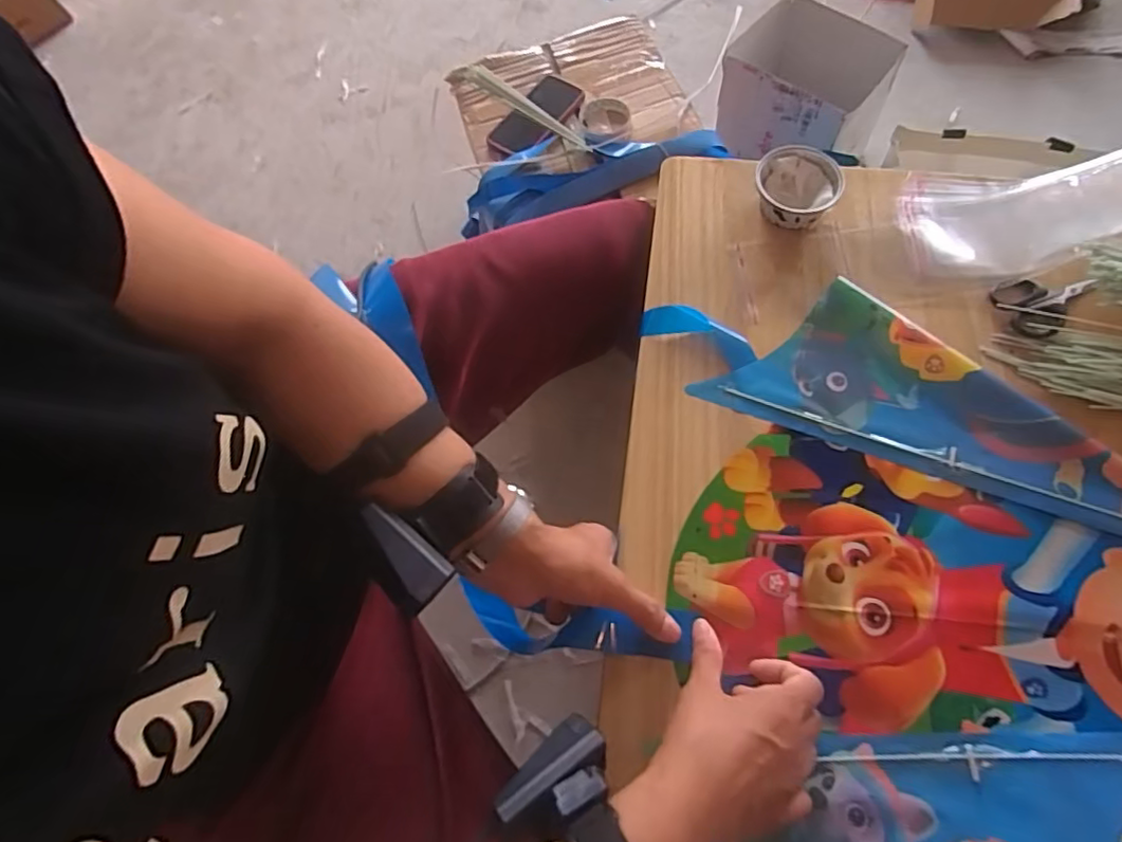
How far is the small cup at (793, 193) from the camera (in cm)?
62.6
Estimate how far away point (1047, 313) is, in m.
0.572
